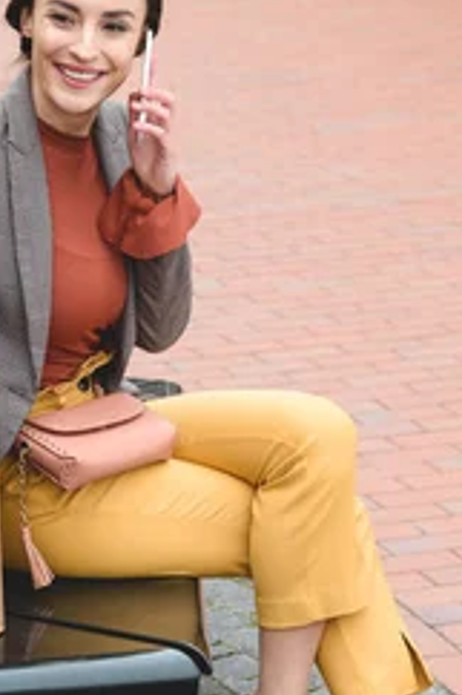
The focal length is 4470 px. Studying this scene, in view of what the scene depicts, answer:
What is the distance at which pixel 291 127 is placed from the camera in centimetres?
1534

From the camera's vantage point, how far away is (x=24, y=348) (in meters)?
6.04

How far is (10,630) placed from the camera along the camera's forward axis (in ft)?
18.7

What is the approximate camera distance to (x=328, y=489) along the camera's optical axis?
590 cm

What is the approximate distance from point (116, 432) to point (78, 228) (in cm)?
29

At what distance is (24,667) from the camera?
5.50 metres

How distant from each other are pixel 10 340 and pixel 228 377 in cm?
437

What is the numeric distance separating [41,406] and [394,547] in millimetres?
2362

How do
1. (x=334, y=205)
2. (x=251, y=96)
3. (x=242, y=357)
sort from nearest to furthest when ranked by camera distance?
(x=242, y=357) < (x=334, y=205) < (x=251, y=96)

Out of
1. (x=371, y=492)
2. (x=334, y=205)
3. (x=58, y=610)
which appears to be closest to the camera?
(x=58, y=610)

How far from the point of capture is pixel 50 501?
19.8ft

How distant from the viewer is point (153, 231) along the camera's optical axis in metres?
6.05

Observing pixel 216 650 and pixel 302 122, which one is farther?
pixel 302 122

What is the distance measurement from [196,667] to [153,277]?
2.66ft

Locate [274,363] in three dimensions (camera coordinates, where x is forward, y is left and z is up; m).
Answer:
(10.60, -0.10, -0.04)

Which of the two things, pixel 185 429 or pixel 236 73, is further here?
pixel 236 73

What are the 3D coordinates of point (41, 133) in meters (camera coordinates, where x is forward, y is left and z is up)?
(6.17, 0.26, 0.30)

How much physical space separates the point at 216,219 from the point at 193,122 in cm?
246

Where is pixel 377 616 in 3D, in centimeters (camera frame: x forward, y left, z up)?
(591, -19, -35)

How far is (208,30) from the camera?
61.4ft

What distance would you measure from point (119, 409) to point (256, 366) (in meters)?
4.46

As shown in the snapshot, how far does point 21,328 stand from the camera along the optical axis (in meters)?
6.05

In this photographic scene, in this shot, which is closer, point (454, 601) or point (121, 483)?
point (121, 483)
